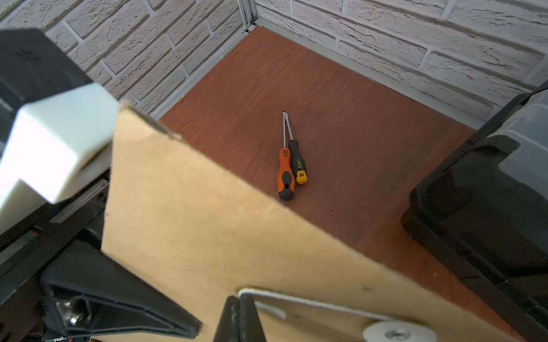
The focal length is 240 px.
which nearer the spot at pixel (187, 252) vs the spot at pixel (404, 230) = the spot at pixel (187, 252)
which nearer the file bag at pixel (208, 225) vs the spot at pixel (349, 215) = the file bag at pixel (208, 225)
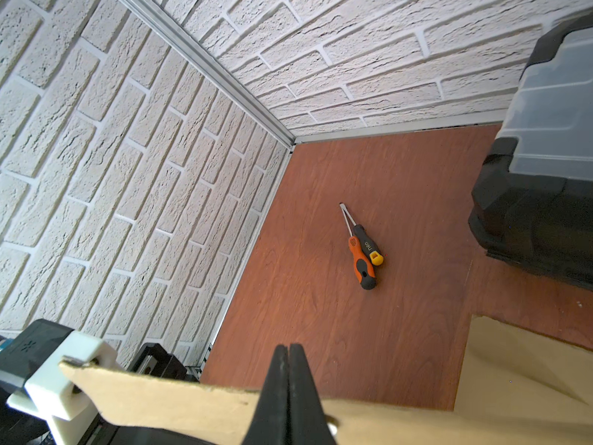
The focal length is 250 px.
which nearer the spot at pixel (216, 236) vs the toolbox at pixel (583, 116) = the toolbox at pixel (583, 116)
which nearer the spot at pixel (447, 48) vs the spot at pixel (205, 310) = the spot at pixel (447, 48)
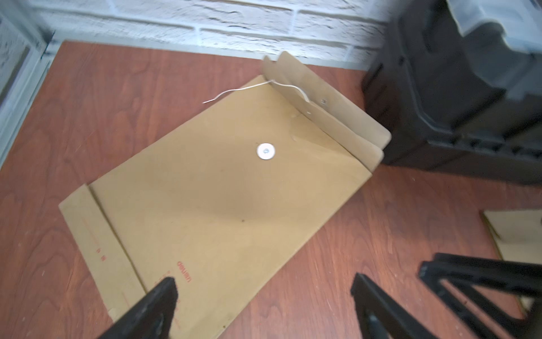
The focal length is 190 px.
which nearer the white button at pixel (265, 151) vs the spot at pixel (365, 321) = the spot at pixel (365, 321)
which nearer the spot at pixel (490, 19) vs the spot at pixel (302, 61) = the spot at pixel (490, 19)
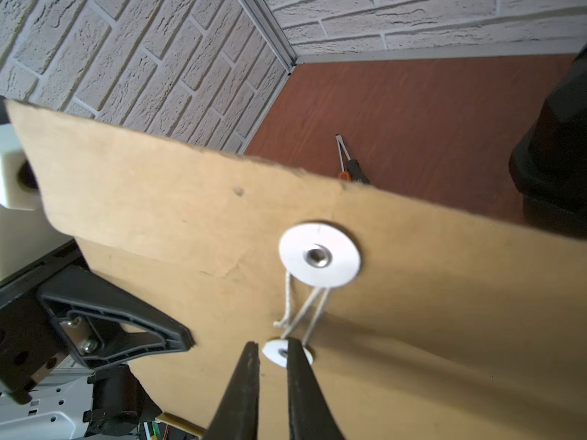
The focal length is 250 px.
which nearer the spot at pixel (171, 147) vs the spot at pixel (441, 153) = the spot at pixel (171, 147)
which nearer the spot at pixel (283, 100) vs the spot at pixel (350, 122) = the spot at pixel (350, 122)
